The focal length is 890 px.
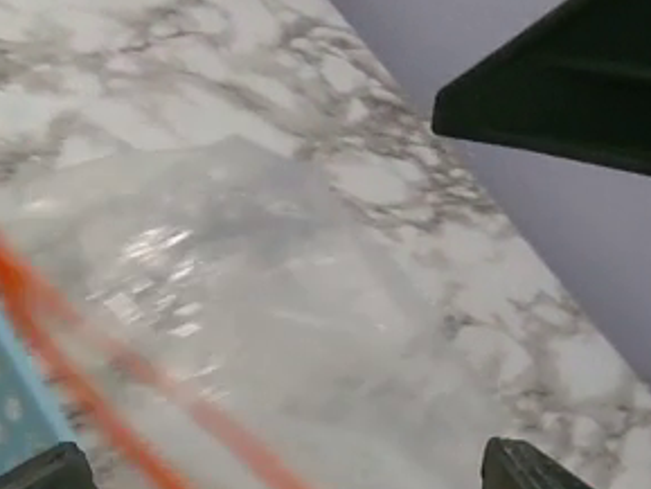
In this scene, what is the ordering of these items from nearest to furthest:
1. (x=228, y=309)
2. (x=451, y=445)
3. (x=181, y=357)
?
1. (x=181, y=357)
2. (x=228, y=309)
3. (x=451, y=445)

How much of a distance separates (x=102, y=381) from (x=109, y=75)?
0.743 feet

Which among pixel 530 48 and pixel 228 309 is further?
pixel 228 309

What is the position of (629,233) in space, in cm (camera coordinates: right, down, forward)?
(25.5, -0.8, 74.6)

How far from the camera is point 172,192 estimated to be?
51.9 centimetres

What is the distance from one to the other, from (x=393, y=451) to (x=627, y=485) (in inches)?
8.77

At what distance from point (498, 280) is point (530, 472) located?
572 millimetres

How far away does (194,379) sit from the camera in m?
0.437

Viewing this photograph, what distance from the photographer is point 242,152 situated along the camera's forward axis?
1.932 ft

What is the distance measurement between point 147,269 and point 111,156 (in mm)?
79

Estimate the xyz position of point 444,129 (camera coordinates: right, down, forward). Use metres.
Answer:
(0.033, -0.031, 0.253)

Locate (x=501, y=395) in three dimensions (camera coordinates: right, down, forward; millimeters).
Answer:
(118, 102, 588)

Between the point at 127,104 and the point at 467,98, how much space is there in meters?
0.342

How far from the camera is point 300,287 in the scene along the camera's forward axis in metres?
0.534

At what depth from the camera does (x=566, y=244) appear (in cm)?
77.6

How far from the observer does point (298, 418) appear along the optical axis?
18.22 inches

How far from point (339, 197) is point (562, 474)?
0.507m

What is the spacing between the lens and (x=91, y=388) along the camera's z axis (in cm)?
39.8

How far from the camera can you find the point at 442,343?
23.07 inches

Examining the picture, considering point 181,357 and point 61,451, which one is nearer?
point 61,451

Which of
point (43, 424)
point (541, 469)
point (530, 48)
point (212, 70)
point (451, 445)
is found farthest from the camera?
point (212, 70)

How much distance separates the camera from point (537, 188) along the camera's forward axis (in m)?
0.780
